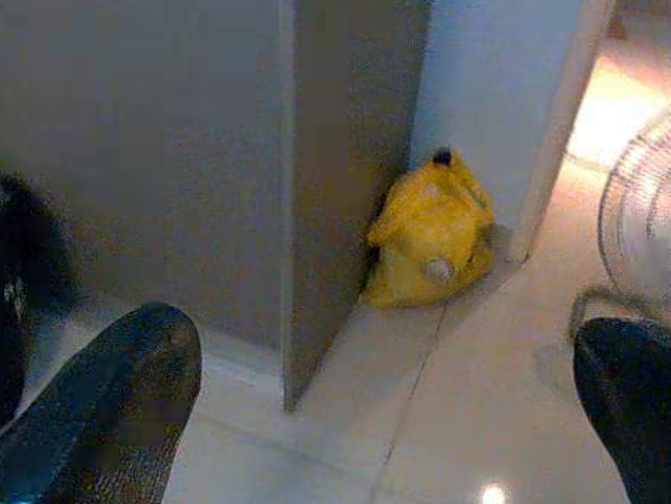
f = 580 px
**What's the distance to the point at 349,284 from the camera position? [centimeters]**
103.7 centimeters

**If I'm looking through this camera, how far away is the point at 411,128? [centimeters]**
112.6 centimeters

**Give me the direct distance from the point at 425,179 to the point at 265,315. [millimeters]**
369 millimeters

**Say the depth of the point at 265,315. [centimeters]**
92.5 centimeters

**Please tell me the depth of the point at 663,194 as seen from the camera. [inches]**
37.1 inches

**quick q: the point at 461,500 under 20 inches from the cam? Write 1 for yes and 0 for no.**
0

